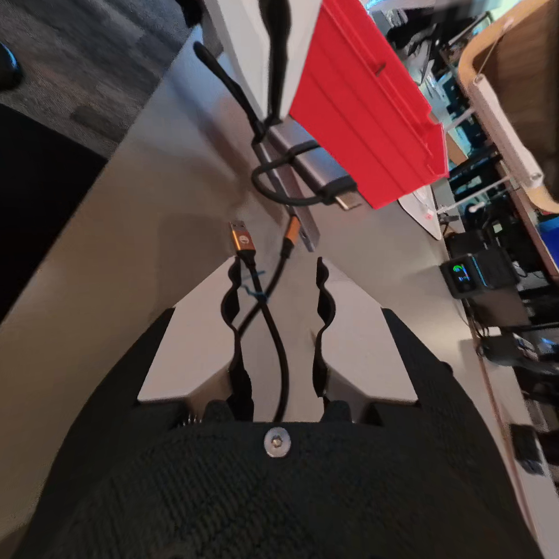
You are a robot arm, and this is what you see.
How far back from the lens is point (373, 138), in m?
Estimated at 0.302 meters.
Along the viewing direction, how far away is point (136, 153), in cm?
Maybe 17.7 centimeters.
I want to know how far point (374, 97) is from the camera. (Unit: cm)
That's 27.0 centimeters.
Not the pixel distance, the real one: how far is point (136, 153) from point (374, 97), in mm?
Roughly 263 millimeters.
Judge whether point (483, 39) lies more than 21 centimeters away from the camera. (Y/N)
Y.
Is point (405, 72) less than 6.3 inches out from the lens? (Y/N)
N.
